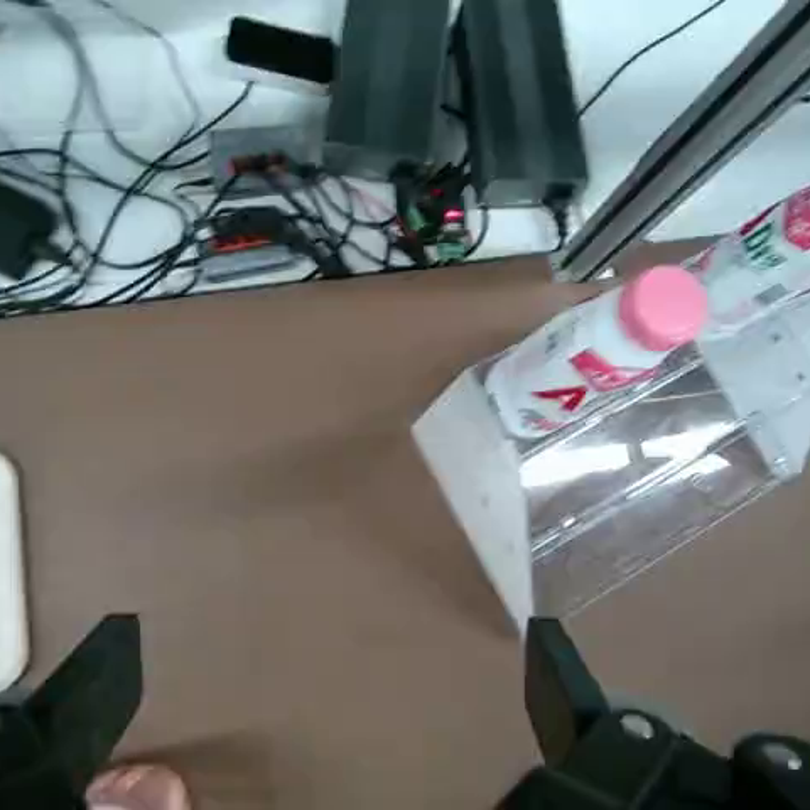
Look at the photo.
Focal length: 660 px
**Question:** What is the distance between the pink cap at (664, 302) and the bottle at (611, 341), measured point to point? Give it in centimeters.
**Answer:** Somewhere around 3.2 cm.

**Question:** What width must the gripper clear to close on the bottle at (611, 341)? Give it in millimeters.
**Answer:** 51 mm or so.

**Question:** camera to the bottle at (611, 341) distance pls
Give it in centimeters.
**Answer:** It's 33.2 cm away.

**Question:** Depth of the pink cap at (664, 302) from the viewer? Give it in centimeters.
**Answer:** Around 31.1 cm.

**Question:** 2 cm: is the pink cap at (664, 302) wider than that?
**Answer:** yep

